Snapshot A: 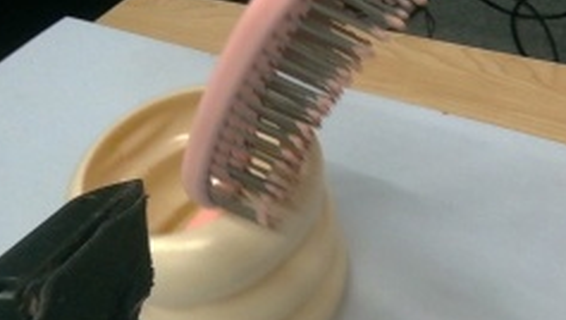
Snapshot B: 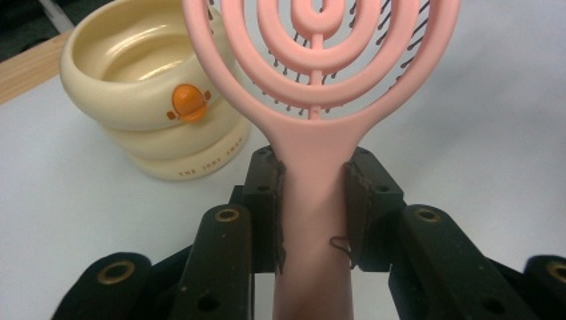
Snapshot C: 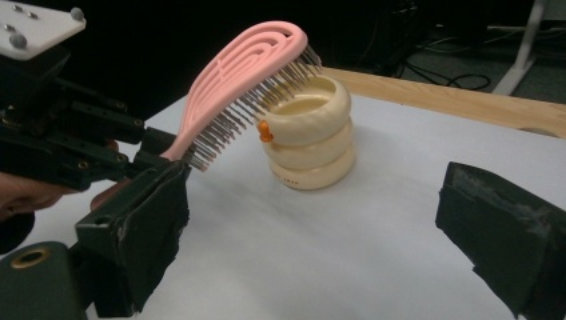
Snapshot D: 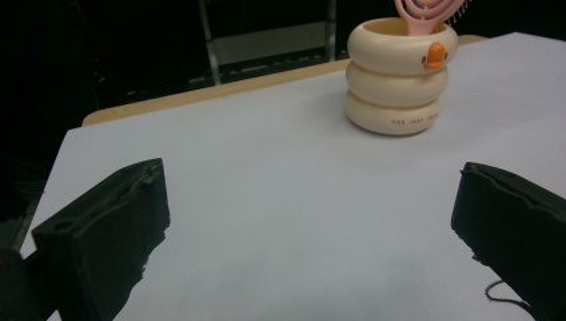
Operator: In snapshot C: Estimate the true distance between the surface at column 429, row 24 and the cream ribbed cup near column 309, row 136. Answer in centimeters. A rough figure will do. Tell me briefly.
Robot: 192 cm or so.
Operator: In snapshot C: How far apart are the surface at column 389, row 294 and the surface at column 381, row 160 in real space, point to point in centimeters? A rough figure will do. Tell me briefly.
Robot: Just about 15 cm.
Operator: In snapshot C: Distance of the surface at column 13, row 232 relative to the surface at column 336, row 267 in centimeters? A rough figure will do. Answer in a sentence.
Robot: The distance is about 25 cm.
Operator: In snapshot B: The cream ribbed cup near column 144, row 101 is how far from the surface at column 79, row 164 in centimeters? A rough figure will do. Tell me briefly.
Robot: approx 14 cm
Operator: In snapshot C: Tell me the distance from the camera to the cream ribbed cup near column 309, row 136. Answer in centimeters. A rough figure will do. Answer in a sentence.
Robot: The depth is 27 cm.
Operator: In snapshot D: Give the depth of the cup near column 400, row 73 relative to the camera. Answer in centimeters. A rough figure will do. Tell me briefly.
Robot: Somewhere near 26 cm.
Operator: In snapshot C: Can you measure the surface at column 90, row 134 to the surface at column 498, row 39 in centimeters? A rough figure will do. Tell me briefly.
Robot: Estimated: 205 cm.
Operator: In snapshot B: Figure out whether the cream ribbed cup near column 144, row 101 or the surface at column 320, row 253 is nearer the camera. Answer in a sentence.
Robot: The surface at column 320, row 253 is closer to the camera.
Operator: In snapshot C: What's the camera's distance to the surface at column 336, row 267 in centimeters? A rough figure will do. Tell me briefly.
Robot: 26 cm, roughly.
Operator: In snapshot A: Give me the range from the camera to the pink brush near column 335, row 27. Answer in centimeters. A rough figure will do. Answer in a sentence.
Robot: That's 12 cm.
